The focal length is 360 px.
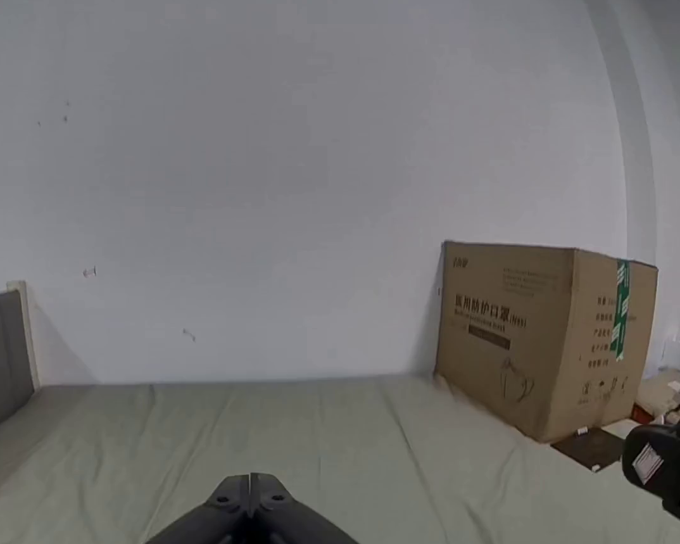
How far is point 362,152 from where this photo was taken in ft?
4.061

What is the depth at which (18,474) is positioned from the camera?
43.7cm

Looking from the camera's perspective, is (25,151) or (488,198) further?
(488,198)

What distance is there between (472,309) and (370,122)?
72.3cm

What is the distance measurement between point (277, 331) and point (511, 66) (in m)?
1.562

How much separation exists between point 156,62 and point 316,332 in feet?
3.582

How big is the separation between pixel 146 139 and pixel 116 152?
108mm

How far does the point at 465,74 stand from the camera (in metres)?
1.345

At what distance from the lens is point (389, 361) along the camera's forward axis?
4.336 ft

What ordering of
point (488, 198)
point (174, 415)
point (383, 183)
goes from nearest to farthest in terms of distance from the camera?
point (174, 415)
point (383, 183)
point (488, 198)

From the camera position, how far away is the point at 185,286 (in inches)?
42.48

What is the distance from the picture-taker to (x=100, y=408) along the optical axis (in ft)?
2.645

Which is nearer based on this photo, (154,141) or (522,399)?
(522,399)

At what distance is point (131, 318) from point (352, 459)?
82.3 cm

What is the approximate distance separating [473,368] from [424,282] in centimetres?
36.3

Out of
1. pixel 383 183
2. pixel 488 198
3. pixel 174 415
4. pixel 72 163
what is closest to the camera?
pixel 174 415

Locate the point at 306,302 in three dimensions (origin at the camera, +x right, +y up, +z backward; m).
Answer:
(-0.113, -0.102, -1.208)

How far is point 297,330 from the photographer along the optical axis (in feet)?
3.946

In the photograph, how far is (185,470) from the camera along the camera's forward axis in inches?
23.36

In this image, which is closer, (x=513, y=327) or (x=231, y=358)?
(x=513, y=327)

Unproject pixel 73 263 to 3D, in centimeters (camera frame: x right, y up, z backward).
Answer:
(-85.4, 5.9, -94.9)

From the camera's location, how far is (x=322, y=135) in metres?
1.191

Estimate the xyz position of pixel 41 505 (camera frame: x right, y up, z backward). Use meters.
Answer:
(-0.507, -0.405, -0.380)
